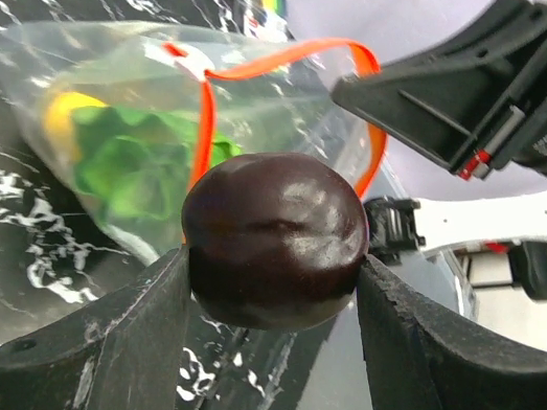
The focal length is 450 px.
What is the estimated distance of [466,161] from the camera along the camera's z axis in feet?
0.854

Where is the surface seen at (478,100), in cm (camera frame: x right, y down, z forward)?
(11.8, -6.0, 25.7)

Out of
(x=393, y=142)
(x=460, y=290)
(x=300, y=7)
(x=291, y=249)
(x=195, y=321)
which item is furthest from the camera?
(x=460, y=290)

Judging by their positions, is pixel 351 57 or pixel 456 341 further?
pixel 351 57

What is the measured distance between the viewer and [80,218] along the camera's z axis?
1.331 ft

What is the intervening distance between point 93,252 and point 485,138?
33.2 centimetres

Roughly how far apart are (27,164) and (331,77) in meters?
0.270

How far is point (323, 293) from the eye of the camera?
0.130 metres

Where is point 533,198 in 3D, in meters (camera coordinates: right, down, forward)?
(0.318, -0.008, 0.545)

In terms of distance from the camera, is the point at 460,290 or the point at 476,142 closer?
the point at 476,142

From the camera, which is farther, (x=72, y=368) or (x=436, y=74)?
(x=436, y=74)

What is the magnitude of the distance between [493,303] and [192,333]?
2.720 m

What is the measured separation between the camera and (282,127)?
0.930ft

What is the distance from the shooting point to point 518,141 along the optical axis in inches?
9.89

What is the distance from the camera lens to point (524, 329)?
255.0 centimetres

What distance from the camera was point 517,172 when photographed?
0.779 m

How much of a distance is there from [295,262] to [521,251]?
82.91 inches

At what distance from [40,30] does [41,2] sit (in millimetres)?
31

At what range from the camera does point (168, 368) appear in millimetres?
116

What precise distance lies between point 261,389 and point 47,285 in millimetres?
273

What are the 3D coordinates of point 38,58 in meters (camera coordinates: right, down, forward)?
(-0.212, -0.132, 0.405)

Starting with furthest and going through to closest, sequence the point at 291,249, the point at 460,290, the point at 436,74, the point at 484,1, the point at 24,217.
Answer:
1. the point at 460,290
2. the point at 484,1
3. the point at 24,217
4. the point at 436,74
5. the point at 291,249

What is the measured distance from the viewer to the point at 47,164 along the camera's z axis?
38.2cm
